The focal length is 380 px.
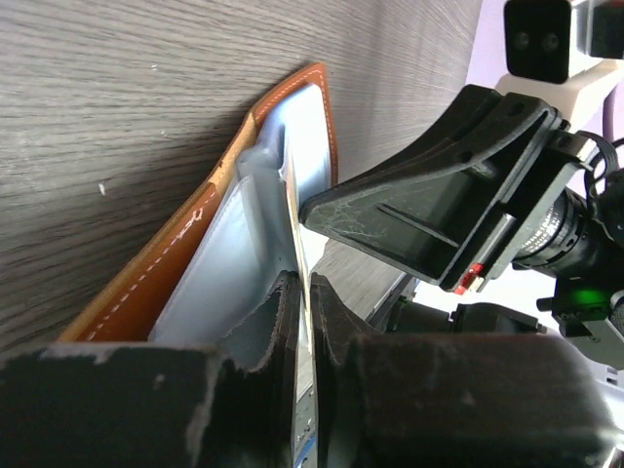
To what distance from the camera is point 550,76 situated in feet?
0.639

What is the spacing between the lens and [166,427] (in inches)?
1.18

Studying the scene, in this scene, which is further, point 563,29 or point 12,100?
point 563,29

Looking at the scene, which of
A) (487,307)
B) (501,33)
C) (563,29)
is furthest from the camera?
(501,33)

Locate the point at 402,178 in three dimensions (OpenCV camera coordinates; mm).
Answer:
(41, -26, 177)

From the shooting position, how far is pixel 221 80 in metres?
0.129

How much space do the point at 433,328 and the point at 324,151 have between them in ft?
0.976

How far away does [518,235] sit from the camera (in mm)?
189

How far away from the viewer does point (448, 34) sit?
1.335 ft

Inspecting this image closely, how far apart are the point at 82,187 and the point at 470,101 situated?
0.187m

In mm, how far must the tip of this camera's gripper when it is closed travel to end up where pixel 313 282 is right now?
18

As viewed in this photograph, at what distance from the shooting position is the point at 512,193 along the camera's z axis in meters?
0.186

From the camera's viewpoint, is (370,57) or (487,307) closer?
(370,57)

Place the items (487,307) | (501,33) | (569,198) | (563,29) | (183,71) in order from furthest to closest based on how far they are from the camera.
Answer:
(501,33) > (487,307) > (569,198) > (563,29) > (183,71)

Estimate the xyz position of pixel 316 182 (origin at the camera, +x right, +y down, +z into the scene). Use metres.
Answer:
(0.002, -0.026, 0.187)

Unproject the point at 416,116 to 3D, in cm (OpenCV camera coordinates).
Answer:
(10.0, -11.6, 36.9)

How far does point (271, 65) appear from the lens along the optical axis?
151 millimetres

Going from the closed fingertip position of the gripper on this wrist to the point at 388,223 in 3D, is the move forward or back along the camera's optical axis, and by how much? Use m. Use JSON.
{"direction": "forward", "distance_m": 0.040}

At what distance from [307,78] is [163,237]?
98mm

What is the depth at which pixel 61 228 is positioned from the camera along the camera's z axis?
0.093m

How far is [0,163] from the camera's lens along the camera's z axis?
0.258ft

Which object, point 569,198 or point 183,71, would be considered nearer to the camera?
point 183,71

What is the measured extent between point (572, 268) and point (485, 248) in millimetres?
96

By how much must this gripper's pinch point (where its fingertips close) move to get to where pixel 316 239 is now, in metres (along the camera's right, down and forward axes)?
(0.005, -0.017, 0.052)

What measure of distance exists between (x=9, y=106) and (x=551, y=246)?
0.243m

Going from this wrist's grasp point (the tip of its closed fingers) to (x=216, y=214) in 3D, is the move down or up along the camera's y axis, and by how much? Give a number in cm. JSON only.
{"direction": "up", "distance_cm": 2.6}
